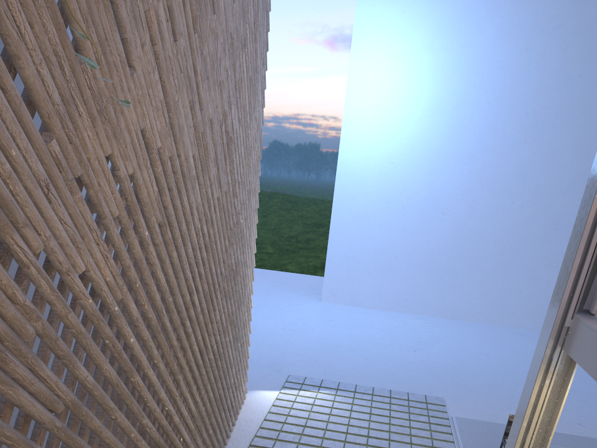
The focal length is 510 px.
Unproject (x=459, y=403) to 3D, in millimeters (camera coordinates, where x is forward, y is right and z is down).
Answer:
(4794, 1577, 1649)

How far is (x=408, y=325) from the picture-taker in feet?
25.7

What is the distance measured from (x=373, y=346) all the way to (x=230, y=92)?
13.9ft

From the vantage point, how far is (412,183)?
8.53 metres

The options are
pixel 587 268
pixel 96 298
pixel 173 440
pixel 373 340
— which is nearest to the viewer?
pixel 96 298

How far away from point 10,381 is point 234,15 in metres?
2.40

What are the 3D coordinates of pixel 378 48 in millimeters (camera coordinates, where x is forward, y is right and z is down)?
(8545, 1104, -2223)

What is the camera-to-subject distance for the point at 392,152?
28.1 feet

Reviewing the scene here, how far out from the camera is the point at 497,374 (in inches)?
229

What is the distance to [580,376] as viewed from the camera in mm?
6038

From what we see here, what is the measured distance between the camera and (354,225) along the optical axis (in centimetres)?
871

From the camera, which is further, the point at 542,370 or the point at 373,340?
the point at 373,340

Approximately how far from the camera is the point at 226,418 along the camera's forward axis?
3.51m

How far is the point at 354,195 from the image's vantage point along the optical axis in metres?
8.68

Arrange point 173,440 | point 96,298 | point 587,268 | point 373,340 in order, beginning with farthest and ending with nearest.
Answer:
point 373,340
point 587,268
point 173,440
point 96,298

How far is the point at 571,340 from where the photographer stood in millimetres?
2269

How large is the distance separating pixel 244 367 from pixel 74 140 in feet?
10.8

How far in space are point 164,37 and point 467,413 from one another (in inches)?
158

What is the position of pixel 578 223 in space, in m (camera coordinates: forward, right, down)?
(2.40, 1.21, 0.00)

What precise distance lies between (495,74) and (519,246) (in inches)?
90.5

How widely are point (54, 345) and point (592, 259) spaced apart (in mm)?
2157

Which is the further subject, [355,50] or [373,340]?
[355,50]

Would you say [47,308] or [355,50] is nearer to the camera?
[47,308]
